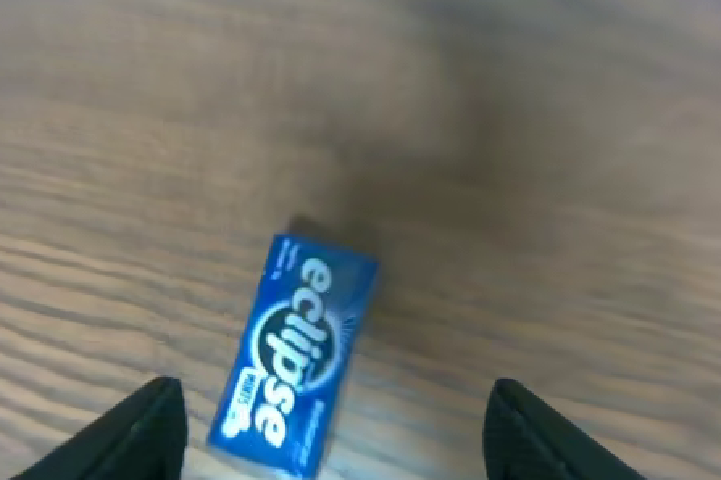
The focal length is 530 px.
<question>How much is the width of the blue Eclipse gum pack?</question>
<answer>3.7 centimetres</answer>
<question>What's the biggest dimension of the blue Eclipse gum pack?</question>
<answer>7.6 centimetres</answer>
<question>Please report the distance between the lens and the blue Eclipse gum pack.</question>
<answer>17.3 centimetres</answer>
